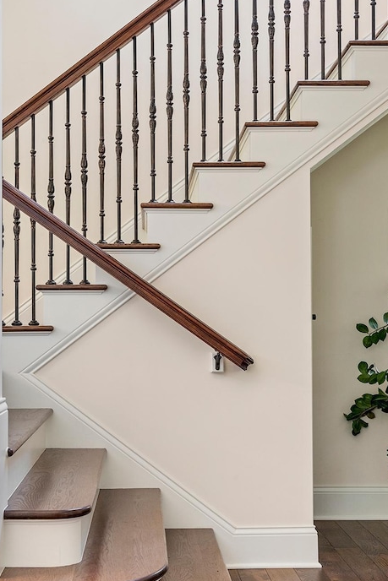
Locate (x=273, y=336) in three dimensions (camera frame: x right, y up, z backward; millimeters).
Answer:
(377, -218, -3484)

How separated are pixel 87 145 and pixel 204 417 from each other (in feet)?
7.48

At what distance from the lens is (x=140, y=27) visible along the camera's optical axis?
348 cm

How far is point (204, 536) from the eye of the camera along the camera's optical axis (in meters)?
3.36

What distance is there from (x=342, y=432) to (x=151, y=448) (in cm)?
131

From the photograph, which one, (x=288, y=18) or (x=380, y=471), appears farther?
(x=380, y=471)

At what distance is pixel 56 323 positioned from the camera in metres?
3.48

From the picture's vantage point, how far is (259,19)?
4979 millimetres

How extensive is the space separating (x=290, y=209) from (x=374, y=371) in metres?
1.16

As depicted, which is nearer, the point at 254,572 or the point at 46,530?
the point at 46,530

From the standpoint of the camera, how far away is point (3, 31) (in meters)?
4.89

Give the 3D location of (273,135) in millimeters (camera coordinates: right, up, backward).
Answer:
(384, 749, -3500)

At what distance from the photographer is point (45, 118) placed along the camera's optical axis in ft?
15.7

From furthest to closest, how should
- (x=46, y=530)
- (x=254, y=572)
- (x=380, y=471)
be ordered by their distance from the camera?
(x=380, y=471)
(x=254, y=572)
(x=46, y=530)

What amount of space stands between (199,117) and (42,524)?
315 cm

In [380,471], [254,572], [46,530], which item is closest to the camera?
[46,530]

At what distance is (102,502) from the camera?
3265mm

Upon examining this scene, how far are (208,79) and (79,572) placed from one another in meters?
3.46

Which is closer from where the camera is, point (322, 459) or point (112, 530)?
point (112, 530)

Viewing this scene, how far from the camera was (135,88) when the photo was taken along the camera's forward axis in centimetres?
341

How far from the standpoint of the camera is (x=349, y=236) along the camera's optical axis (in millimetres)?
4264

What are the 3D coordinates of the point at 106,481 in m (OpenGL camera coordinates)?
(-0.41, -0.89, -3.46)

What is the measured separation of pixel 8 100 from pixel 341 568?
3.49 m
